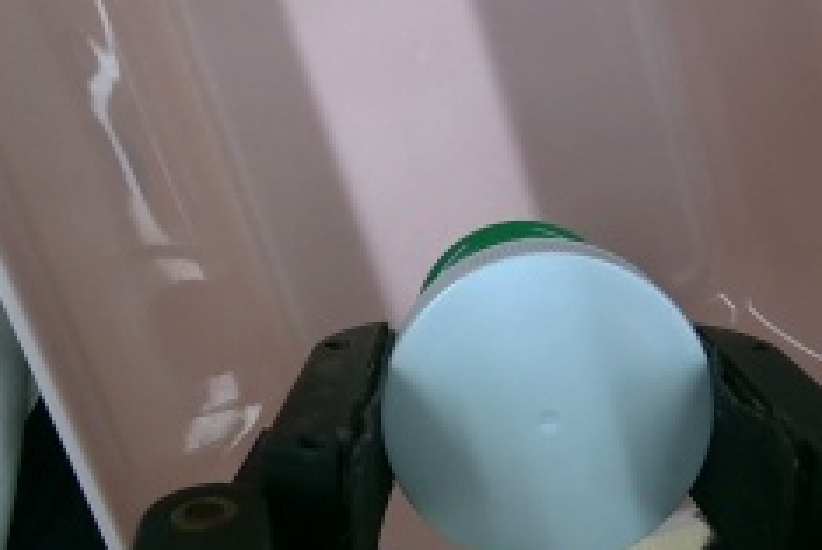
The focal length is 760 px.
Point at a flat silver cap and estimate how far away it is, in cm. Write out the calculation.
Position in the image: (543, 404)
Endpoints: (472, 548), (624, 260)
Span in pixels = sqrt((624 - 472)^2 + (548 - 260)^2) = 326 px
Actual span ≈ 3.9 cm
Distance from the camera = focal length * actual span / span in pixels = 760 * 3.9 / 326 = 9.1 cm
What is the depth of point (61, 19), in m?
0.231
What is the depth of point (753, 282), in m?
0.254
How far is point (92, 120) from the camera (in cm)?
24.0
